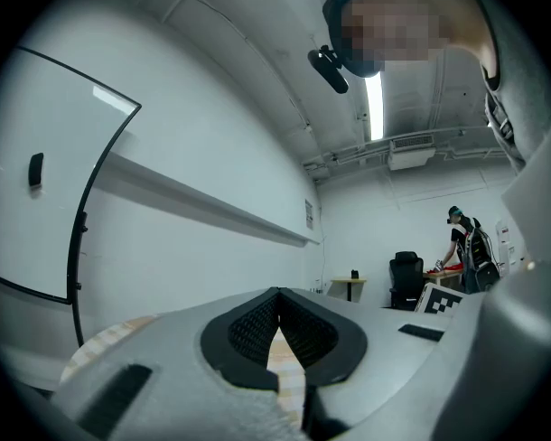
Distance of pixel (309, 171) from the lens in feet? Tell me briefly.
Answer:
The camera's distance to pixel (309, 171) comes out to 8.6 feet.
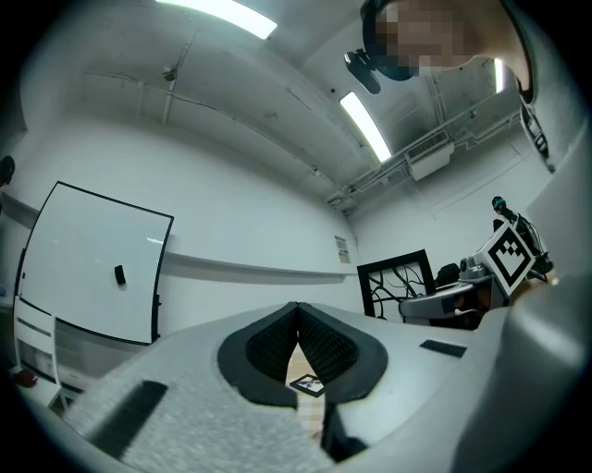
Distance of pixel (216, 141) from the lens in feet? Tell me briefly.
Answer:
The camera's distance to pixel (216, 141) comes out to 4.2 feet.
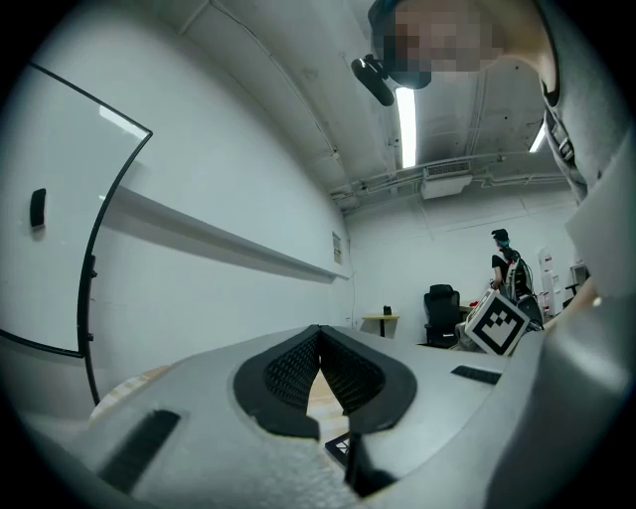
Distance of pixel (366, 191) from the lens in feet? Tell me briefly.
Answer:
The camera's distance to pixel (366, 191) comes out to 8.4 feet.
